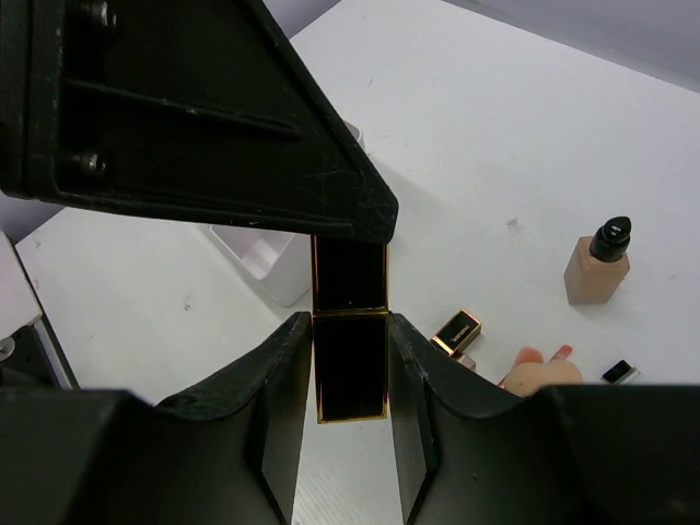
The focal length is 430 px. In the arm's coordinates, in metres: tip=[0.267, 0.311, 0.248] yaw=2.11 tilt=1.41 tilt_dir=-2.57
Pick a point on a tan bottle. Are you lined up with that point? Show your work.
Tan bottle: pixel (598, 265)
Spot straight below the gripper: (346, 321)
Gap right in the picture ~ 0.153 m
Gap up in the picture ~ 0.106 m
Picture right, in the arm's axes = (cos(yaw), sin(yaw)) = (cos(2.11), sin(2.11)) = (-0.513, 0.858)
Picture up, in the arm's axes = (-sin(yaw), cos(yaw)) = (-0.858, -0.513)
Move = gap right * picture right + gap up * picture up = 0.153 * (-0.513, 0.858) + 0.106 * (-0.858, -0.513) = (-0.169, 0.077) m
New position = tip + move = (0.267, 0.311) + (-0.169, 0.077) = (0.098, 0.388) m
Distance to move = sqrt((-0.169)**2 + 0.077**2) = 0.186 m
Lined up (within 0.02 m)? 0.186 >= 0.02, so no
